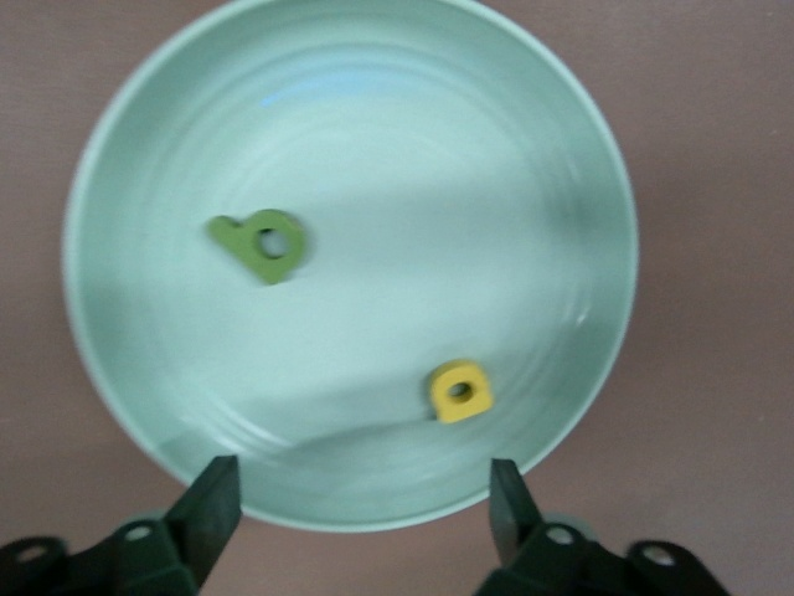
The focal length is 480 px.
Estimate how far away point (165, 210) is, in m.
0.166
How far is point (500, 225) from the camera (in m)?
0.190
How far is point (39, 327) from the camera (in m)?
0.182
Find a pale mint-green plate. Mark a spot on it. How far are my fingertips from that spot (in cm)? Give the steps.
Where the fingertips would meet: at (368, 474), depth ≈ 16.4 cm
Pale mint-green plate: at (448, 170), depth ≈ 18.1 cm
Forward = object depth − fingertip depth = 18.1 − 16.4 = 1.7 cm
Right of the fingertips ≈ 2.9 cm
Down from the fingertips ≈ -10.8 cm
Straight-line distance = √(forward² + right² + down²) = √(1.7² + 2.9² + (-10.8)²) = 11.3 cm
